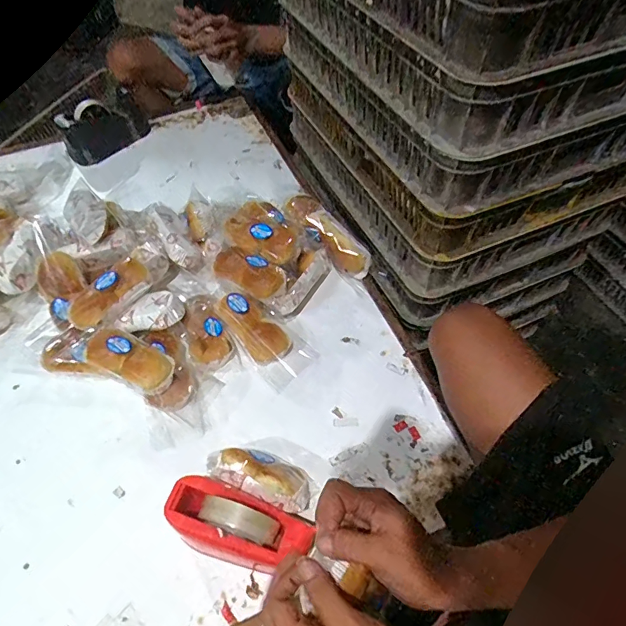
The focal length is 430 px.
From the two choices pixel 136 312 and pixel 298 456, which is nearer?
pixel 298 456

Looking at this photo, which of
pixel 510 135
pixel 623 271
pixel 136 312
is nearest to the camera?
pixel 510 135

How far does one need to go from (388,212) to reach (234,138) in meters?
0.633

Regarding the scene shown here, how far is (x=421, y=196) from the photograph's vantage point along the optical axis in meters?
0.579

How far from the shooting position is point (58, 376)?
2.349 ft

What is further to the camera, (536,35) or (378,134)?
(378,134)

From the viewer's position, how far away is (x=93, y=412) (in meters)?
0.689

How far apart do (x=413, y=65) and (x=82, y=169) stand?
3.075ft

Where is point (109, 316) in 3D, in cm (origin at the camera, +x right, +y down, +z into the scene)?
(-31.9, 0.5, 68.1)

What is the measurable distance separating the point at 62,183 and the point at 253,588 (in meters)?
1.009

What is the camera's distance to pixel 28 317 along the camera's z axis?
0.785m

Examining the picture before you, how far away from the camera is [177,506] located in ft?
1.672

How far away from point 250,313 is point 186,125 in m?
0.774

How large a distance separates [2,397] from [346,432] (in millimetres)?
554

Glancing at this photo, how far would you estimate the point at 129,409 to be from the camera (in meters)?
0.688

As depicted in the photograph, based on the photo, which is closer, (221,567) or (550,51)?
(550,51)

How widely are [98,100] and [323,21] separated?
0.704m

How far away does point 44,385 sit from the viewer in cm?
71.0

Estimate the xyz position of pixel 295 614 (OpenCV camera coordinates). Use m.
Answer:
(-0.013, 0.228, 0.329)

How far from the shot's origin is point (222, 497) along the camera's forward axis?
0.510 metres

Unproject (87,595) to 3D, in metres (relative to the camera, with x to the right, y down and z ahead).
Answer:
(-0.282, 0.355, 0.545)

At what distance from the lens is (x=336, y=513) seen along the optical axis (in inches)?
14.54

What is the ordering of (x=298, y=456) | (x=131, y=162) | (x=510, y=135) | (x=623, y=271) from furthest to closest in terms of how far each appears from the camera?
(x=131, y=162) → (x=623, y=271) → (x=298, y=456) → (x=510, y=135)
